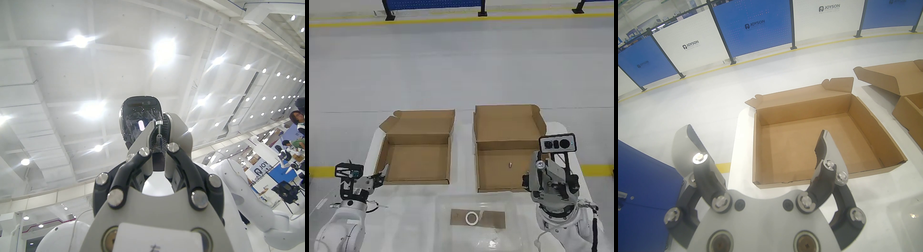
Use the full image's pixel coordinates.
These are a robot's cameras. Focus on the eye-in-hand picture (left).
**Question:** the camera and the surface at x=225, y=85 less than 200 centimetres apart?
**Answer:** no

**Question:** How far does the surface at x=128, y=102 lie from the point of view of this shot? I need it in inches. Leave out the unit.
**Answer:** 15.5

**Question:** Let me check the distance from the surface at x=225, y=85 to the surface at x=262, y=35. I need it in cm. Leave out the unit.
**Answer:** 204.2

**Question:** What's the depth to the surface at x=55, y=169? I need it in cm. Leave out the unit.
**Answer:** 360.8

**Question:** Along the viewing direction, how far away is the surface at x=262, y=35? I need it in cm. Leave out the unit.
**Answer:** 369.6

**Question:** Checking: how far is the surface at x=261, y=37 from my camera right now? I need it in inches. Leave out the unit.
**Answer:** 147.6

